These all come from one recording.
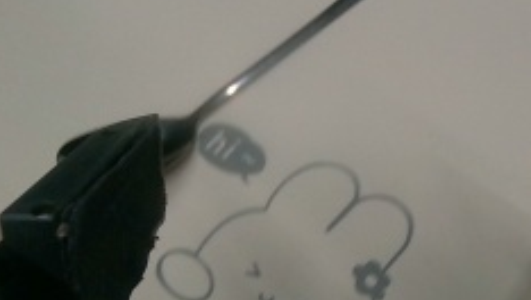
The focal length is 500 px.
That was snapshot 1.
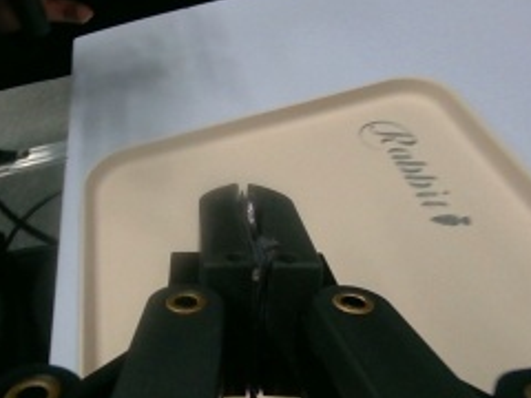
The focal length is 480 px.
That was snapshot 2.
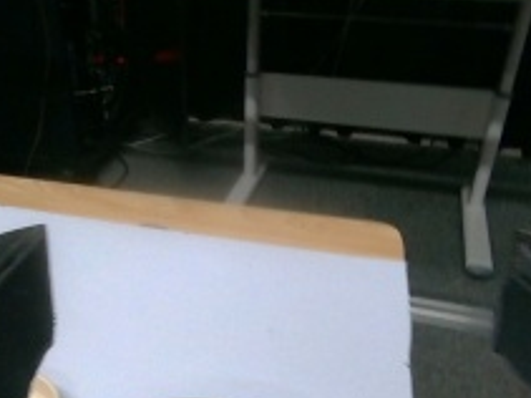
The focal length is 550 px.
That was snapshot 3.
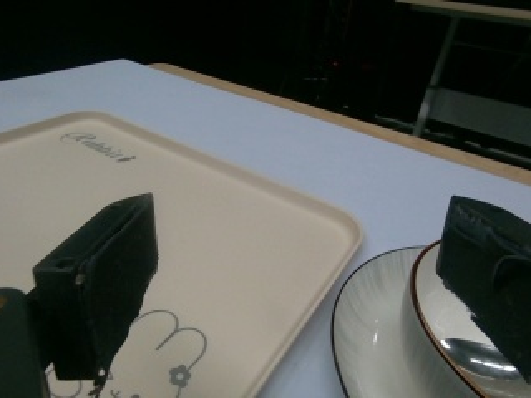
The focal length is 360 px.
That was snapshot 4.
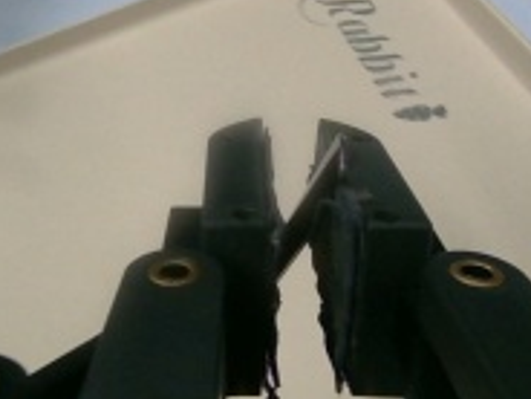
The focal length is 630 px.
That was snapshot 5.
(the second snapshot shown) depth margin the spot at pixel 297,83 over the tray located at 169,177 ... 6.3 centimetres
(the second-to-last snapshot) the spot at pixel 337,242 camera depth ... 29.2 centimetres
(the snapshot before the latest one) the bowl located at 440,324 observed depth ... 21.2 centimetres
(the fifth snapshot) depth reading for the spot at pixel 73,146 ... 27.7 centimetres
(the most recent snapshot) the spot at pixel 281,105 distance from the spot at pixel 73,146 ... 9.5 centimetres
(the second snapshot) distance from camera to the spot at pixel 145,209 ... 32.0 centimetres
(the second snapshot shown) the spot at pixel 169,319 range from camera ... 6.8 centimetres
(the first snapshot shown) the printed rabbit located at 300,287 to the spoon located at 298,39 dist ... 11.6 centimetres
